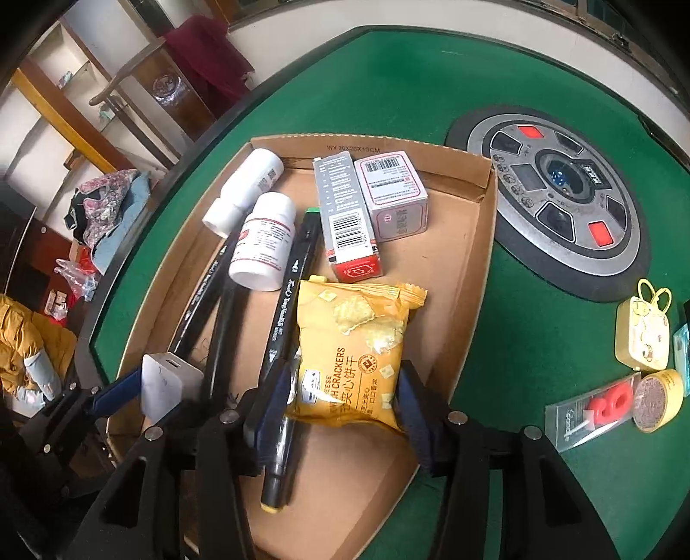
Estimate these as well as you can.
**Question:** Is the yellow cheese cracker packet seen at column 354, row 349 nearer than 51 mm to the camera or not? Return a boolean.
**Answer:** false

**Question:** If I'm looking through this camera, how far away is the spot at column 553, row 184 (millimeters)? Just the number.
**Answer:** 145

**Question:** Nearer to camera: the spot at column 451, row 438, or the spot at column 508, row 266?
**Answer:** spot at column 451, row 438

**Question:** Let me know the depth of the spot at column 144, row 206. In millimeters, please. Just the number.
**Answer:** 266

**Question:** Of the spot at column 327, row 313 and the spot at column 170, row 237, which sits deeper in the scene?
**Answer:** spot at column 170, row 237

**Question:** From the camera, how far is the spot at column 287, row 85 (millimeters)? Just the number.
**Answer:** 294

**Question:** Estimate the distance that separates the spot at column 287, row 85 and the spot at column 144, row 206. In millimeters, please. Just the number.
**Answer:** 268

